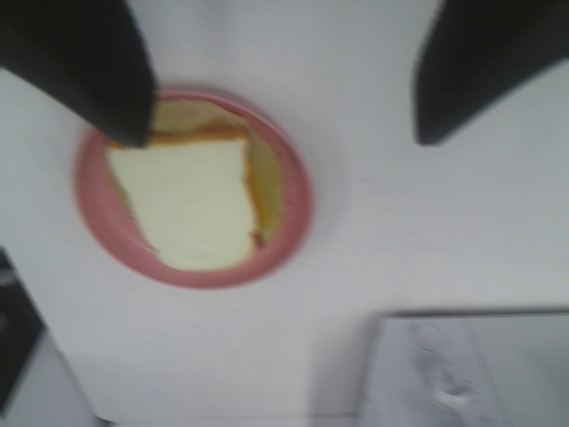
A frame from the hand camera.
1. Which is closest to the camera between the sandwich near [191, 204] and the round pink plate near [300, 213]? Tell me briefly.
The sandwich, it seems.
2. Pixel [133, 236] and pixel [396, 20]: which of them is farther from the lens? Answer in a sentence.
I'd go with pixel [133, 236].
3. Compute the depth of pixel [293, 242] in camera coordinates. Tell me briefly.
Estimated at 43 centimetres.
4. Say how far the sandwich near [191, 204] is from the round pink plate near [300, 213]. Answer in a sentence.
They're about 11 centimetres apart.
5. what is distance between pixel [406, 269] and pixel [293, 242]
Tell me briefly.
Approximately 15 centimetres.
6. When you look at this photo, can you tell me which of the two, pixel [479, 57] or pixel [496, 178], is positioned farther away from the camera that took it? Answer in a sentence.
Pixel [496, 178] lies farther out.
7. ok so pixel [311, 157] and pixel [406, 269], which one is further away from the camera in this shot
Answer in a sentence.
Pixel [406, 269], it's more distant.
